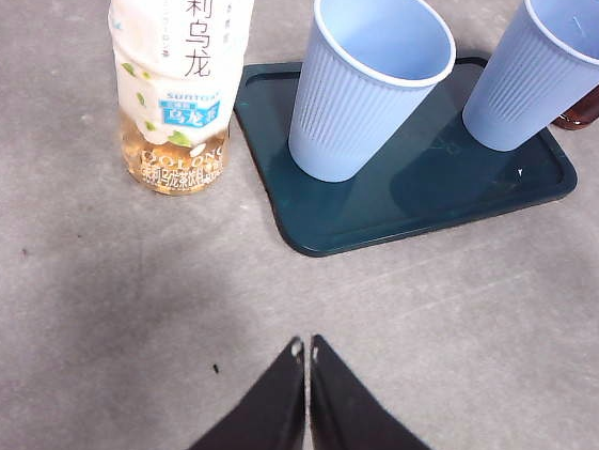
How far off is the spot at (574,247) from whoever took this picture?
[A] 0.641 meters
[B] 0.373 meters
[B] 0.373 meters
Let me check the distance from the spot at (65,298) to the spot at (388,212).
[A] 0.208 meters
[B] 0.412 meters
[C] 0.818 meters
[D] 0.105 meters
[A] 0.208 meters
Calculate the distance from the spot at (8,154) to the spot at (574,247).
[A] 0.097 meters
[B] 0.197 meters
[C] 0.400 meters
[C] 0.400 meters
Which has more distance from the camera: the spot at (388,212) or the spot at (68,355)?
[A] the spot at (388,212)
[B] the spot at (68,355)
[A] the spot at (388,212)
